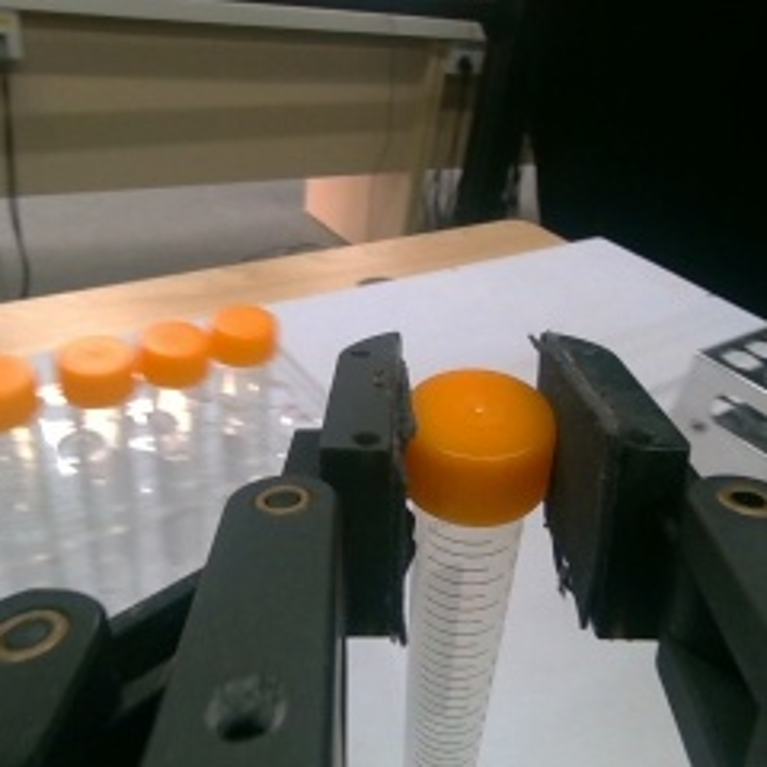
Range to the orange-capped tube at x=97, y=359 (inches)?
roughly 7.4 inches
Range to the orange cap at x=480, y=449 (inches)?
roughly 3.8 inches
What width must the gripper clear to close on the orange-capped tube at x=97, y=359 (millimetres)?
roughly 19 millimetres
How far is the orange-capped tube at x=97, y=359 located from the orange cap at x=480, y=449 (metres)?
roughly 0.132 metres
